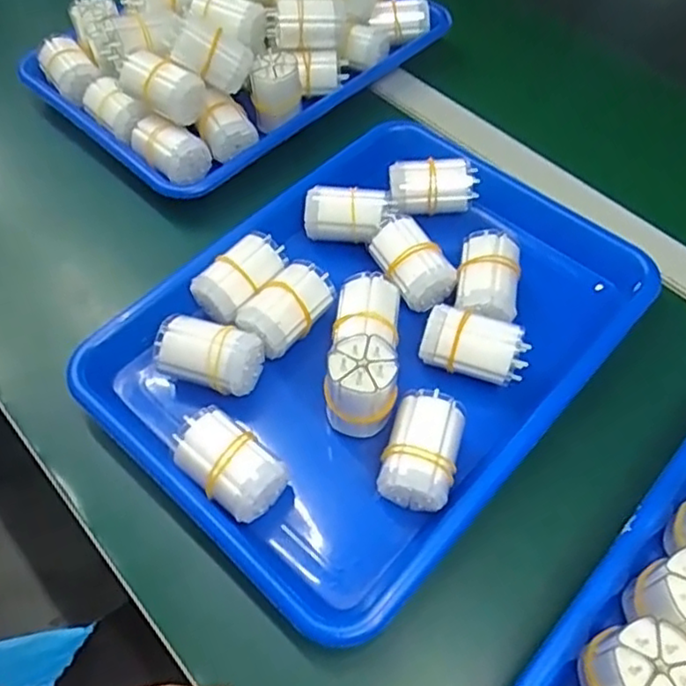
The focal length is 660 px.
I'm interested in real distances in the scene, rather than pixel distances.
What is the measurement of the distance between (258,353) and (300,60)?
0.285 metres

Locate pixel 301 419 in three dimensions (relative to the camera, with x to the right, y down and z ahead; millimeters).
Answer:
(-26, 49, 425)

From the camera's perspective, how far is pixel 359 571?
36.5cm

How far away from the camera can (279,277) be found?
433mm

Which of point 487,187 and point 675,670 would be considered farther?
point 487,187

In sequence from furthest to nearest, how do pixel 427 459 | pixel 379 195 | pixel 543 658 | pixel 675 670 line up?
pixel 379 195 → pixel 427 459 → pixel 543 658 → pixel 675 670

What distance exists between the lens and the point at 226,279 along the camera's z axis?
1.412 ft

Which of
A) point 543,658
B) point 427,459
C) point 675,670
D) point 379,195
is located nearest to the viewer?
point 675,670

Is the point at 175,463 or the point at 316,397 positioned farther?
the point at 316,397

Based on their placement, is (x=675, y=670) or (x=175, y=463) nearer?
(x=675, y=670)

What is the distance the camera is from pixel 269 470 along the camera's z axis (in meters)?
0.357

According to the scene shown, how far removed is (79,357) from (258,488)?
0.147 meters

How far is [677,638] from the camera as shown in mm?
290

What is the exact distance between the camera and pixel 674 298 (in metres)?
0.477

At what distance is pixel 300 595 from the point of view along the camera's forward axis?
0.353 m

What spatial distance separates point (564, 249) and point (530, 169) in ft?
0.390

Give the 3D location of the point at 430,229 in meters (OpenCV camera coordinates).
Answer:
(0.068, -0.088, 0.513)

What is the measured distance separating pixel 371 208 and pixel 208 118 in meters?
0.155

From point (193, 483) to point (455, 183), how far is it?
0.926 feet

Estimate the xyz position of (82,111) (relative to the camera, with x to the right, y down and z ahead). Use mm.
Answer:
(-216, -192, 551)

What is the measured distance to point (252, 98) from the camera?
1.758 feet

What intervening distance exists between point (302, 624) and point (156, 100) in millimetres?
384

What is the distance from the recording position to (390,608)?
1.094 ft
